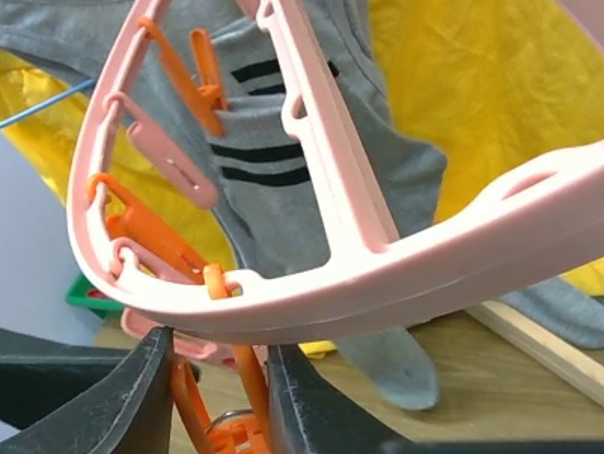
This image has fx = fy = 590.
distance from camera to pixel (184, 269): 19.3 cm
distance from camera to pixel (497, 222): 8.8 cm
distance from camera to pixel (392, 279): 9.9 cm
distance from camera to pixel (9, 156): 81.8 cm
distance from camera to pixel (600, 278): 46.5 cm
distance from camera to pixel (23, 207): 82.9 cm
